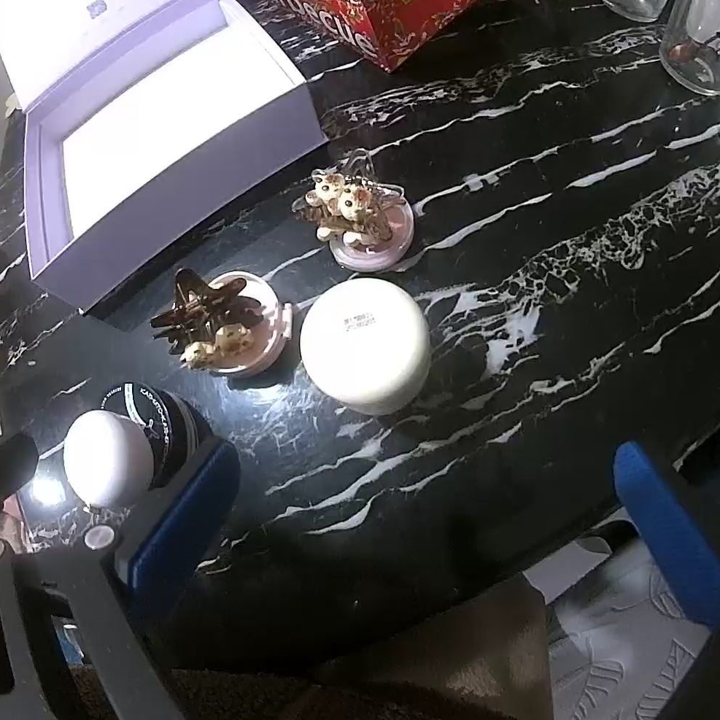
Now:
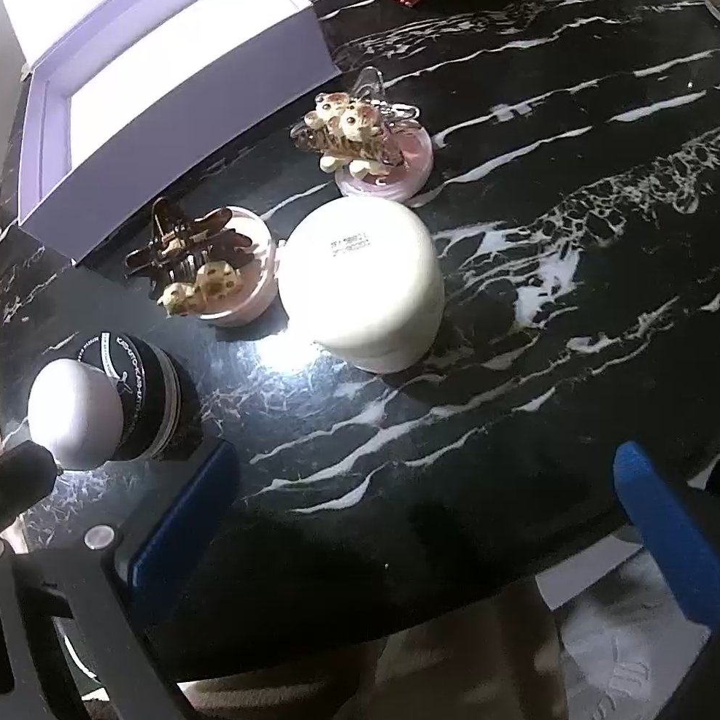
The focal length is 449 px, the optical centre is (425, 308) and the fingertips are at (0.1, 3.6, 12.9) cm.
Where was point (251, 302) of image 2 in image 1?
[263, 358]
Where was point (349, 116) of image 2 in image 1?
[347, 199]
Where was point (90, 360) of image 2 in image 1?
[115, 408]
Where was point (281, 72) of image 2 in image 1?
[276, 144]
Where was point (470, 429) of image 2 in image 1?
[452, 459]
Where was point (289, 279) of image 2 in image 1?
[309, 349]
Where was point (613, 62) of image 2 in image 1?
[572, 129]
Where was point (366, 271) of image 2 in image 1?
[373, 342]
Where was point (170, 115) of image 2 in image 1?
[176, 184]
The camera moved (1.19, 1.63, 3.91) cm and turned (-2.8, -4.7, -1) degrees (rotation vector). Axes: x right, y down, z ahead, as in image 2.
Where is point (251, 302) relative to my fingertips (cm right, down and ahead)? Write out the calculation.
In image 1: (263, 358)
Lens distortion: small
With the camera's turn undone = (263, 358) rotated by (2.8, 4.7, 1) degrees = (303, 332)
Parallax in x = 303 - 251 = 52 px
Pixels from centre = 303 - 425 = -122 px
Depth = (focal length * move right - pixels from centre * move ahead) / parallax = (449 * 1.19 - (-122) * 3.91) / 52 = (534.31 - (-477.02)) / 52 = 1011.33 / 52 = 19.4 cm
Right of the camera: about -8.0 cm
Down from the camera: about -0.3 cm
Offset = (right, down, depth) - fingertips = (-8.0, -0.3, 19.4) - (0.1, 3.6, 12.9) = (-8.1, -3.9, 6.5) cm
Would the fingertips close on that exact spot? no
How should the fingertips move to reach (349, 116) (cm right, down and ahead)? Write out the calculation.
In image 1: (347, 199)
Lens distortion: too large to triangulate
Estimated depth: about 17.6 cm
Right of the camera: about -3.2 cm
Down from the camera: about -8.2 cm
Offset = (right, down, depth) - fingertips = (-3.2, -8.2, 17.6) - (0.1, 3.6, 12.9) = (-3.3, -11.8, 4.7) cm
Would the fingertips close on that exact spot? no
